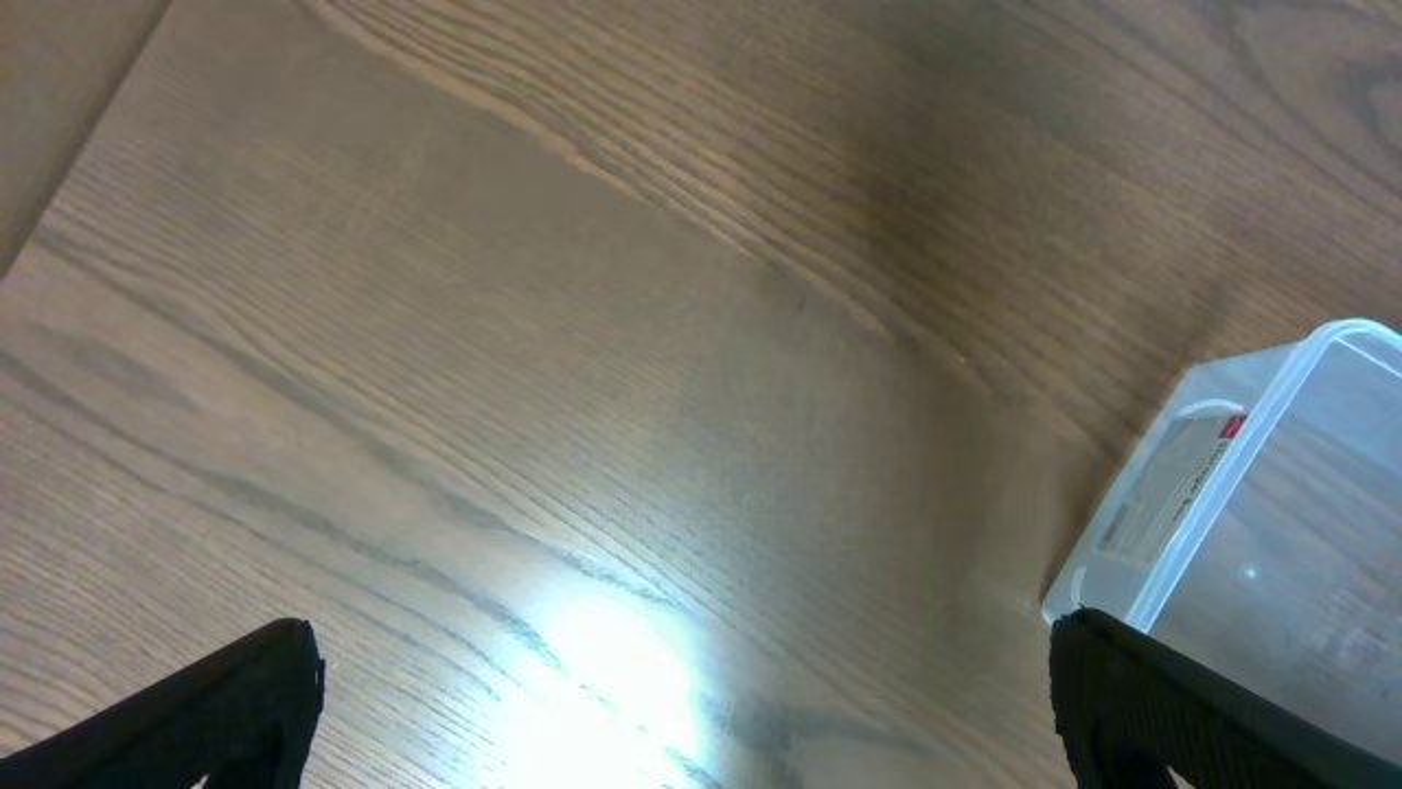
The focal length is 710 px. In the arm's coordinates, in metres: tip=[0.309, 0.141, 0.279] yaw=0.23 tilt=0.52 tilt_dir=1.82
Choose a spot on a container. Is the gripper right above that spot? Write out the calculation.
Container: pixel (1238, 549)
Where the gripper would land: (706, 496)
Gap right in the image: about 0.285 m
Gap up in the image: about -0.025 m
Image right, in the arm's axes = (cos(yaw), sin(yaw)) = (cos(0.23), sin(0.23)) = (0.974, 0.228)
Image up, in the arm's axes = (-sin(yaw), cos(yaw)) = (-0.228, 0.974)
Move = gap right * image right + gap up * image up = 0.285 * (0.974, 0.228) + (-0.025) * (-0.228, 0.974) = (0.283, 0.041) m
New position = tip + move = (0.309, 0.141) + (0.283, 0.041) = (0.592, 0.182) m
Length of the move = sqrt(0.283^2 + 0.041^2) = 0.286 m
Lined up (within 0.02 m)? 0.286 >= 0.02, so no
